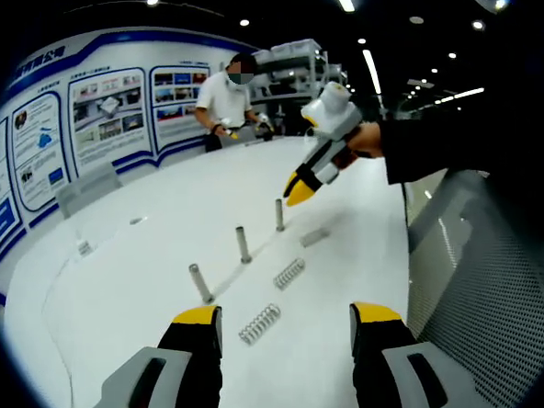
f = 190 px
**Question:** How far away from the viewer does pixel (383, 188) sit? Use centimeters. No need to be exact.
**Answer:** 49

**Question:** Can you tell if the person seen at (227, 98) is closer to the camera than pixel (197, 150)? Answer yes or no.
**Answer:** Yes

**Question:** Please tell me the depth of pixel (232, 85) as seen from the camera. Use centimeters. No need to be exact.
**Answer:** 133

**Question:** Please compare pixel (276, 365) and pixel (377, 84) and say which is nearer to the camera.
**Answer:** pixel (276, 365)

